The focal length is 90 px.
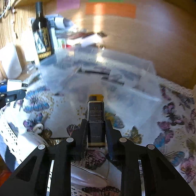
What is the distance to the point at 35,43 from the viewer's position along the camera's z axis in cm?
24.0

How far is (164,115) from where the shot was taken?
18.4 cm

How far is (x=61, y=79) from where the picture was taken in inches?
9.79

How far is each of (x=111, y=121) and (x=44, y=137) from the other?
0.420 feet

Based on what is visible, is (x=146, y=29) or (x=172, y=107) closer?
(x=172, y=107)

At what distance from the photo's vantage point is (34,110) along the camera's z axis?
6.88 inches

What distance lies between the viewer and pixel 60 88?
0.22m

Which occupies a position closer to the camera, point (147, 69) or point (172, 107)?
point (172, 107)

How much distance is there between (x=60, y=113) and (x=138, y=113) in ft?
0.53

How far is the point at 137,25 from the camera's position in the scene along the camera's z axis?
0.24 meters

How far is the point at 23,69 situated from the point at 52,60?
0.887 ft

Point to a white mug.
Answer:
[9,62]

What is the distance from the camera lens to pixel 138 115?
18.1cm

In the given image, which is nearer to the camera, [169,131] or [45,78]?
[169,131]

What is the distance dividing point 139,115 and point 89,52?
25.1 centimetres

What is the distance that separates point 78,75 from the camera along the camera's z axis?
0.27m

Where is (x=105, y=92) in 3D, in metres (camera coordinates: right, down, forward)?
(0.018, -0.012, 0.222)

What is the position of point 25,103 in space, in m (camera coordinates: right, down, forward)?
(-0.183, 0.014, 0.183)
